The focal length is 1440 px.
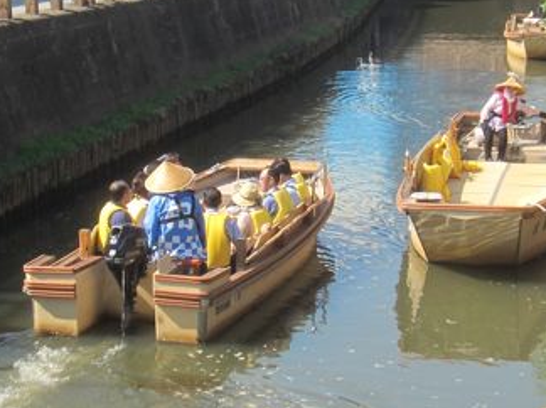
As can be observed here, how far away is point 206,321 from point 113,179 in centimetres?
805

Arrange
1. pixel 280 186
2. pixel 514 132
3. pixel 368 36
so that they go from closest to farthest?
1. pixel 280 186
2. pixel 514 132
3. pixel 368 36

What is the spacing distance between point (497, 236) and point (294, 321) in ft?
8.68

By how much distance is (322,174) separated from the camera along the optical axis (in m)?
18.1

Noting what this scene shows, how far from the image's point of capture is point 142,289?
14.2 m

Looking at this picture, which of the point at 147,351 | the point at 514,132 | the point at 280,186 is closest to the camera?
the point at 147,351

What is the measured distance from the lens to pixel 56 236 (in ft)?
59.4

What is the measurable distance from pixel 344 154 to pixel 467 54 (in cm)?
1546

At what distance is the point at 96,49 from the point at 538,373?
11472 millimetres

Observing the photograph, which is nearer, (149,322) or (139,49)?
(149,322)

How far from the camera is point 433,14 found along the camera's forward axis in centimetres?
5039

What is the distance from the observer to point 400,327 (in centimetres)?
1488

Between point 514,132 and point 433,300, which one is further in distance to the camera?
point 514,132

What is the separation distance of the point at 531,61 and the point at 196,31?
11.4m

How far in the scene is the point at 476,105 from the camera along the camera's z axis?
29.0m

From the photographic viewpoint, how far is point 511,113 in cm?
2027

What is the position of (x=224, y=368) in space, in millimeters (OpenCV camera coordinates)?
(-443, 1518, 13464)

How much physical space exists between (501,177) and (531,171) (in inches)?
23.4

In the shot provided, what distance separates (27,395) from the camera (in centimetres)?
1262

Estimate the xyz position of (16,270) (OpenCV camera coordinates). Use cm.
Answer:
(-294, 76, 1666)

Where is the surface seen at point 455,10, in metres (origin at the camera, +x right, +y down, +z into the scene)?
(6.57, -6.93, 51.54)

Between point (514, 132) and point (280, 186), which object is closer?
point (280, 186)

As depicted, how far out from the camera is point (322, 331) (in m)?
14.8
